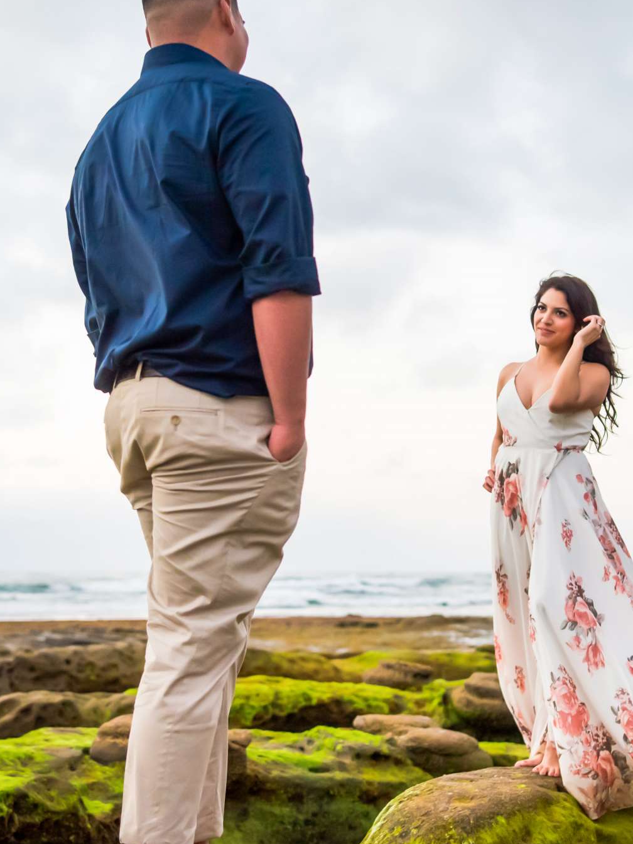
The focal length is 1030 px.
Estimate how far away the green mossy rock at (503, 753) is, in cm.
634.0
